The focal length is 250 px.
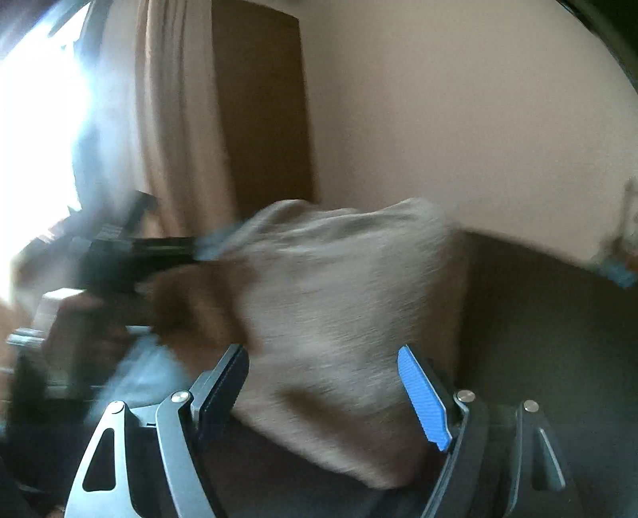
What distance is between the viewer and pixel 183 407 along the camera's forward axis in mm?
62

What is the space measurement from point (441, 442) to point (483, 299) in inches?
8.11

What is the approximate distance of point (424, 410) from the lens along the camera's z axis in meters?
0.080

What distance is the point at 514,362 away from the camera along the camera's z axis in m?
0.142

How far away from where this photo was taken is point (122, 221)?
18.9cm

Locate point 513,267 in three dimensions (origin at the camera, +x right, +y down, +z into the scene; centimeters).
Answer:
(25.5, -1.2, 26.1)

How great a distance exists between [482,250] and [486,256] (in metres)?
0.021

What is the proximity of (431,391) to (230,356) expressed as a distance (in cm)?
8.2

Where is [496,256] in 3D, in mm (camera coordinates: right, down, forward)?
(248, -29, 290)

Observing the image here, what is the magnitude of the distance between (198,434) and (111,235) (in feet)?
0.731

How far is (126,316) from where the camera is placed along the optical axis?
0.188 m

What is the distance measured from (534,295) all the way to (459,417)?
245mm

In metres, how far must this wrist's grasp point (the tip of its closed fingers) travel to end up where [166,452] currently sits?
0.097

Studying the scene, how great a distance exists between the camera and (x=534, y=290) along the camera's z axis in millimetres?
212

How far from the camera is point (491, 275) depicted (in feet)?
0.818

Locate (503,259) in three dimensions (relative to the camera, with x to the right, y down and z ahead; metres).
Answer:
(0.252, -0.023, 0.279)

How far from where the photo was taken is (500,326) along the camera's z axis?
0.181m

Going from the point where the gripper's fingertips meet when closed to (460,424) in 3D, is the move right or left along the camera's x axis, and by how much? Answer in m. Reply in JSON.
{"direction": "right", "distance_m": 0.041}

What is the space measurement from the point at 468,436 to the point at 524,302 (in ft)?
0.761

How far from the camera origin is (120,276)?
17.1 centimetres
